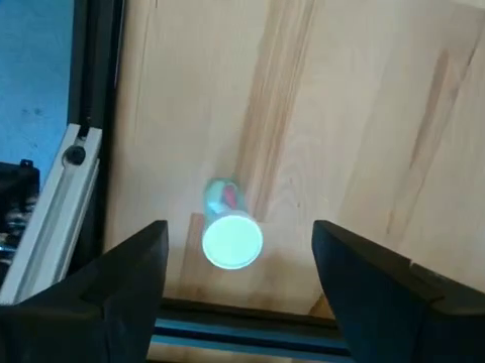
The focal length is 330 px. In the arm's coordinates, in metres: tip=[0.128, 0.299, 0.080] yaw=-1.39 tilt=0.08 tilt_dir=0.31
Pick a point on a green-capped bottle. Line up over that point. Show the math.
Green-capped bottle: at (231, 240)
Where the gripper would land: (233, 165)
Offset right in the picture ≈ -0.003 m
Offset up in the picture ≈ -0.017 m
Picture right, in the arm's axes = (cos(yaw), sin(yaw)) = (cos(-1.39), sin(-1.39)) = (0.180, -0.984)
Picture up, in the arm's axes = (-sin(yaw), cos(yaw)) = (0.984, 0.180)
Move = offset right × picture right + offset up × picture up = -0.003 × (0.180, -0.984) + (-0.017) × (0.984, 0.180) = (-0.017, 0.000) m
New position = tip + move = (0.128, 0.299) + (-0.017, 0.000) = (0.111, 0.299) m
Length of the move = √((-0.017)² + 0.000²) = 0.017 m
Lined up to begin with (within 0.02 m)? 0.017 < 0.02, so yes
